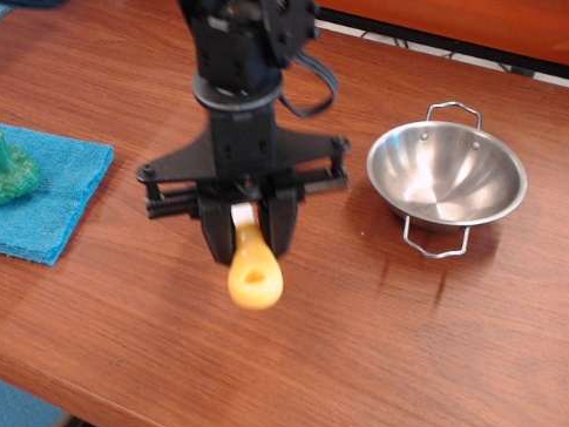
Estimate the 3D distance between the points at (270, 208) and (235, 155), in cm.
4.6
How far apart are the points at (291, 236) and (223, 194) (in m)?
0.043
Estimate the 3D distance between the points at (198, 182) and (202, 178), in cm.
1.2
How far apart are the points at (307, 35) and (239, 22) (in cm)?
3.9
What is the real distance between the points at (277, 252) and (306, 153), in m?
0.061
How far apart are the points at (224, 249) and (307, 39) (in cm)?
11.7
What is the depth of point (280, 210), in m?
0.349
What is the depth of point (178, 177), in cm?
33.2
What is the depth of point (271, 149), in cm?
32.4
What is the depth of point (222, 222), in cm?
34.9
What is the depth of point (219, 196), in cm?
34.7
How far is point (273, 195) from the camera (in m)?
0.346
